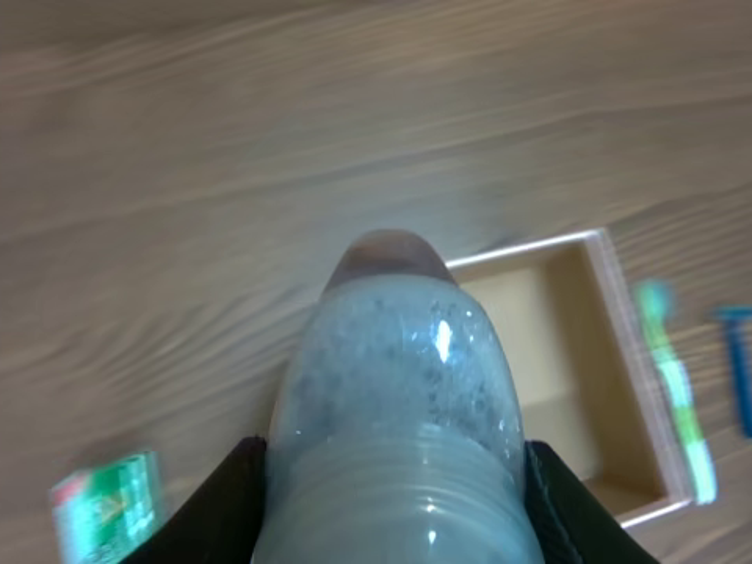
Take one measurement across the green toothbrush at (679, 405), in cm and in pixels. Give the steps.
Physical span ≈ 19.3 cm
Endpoints: (648, 281), (704, 503)
Apparent span = √((704 − 648)² + (503 − 281)²) = 229 px
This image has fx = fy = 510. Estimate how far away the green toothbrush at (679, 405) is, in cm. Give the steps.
Distance from the camera = focal length × physical span ÷ apparent span = 510 × 19.3 ÷ 229 = 43.0 cm
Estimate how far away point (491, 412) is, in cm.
8.8
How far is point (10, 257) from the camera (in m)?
0.392
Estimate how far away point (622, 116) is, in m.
0.490
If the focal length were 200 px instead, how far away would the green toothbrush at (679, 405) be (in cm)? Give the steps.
Distance from the camera = focal length × physical span ÷ apparent span = 200 × 19.3 ÷ 229 = 16.9 cm
